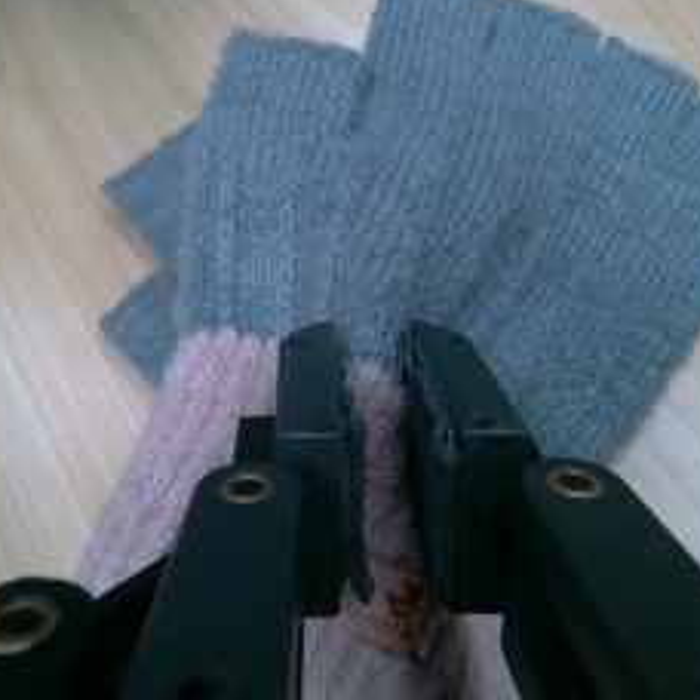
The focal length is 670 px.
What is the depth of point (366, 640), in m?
0.093
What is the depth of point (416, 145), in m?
0.130
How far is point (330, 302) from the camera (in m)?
0.119
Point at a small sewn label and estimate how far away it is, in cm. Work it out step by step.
Location: (397, 621)
Edge pixels: (380, 643), (406, 571)
Size in pixels = sqrt((406 - 380)^2 + (643 - 571)^2) = 77 px
Physical size: about 1.0 cm
Distance from the camera = focal length * physical size / size in pixels = 670 * 1.0 / 77 = 8.7 cm
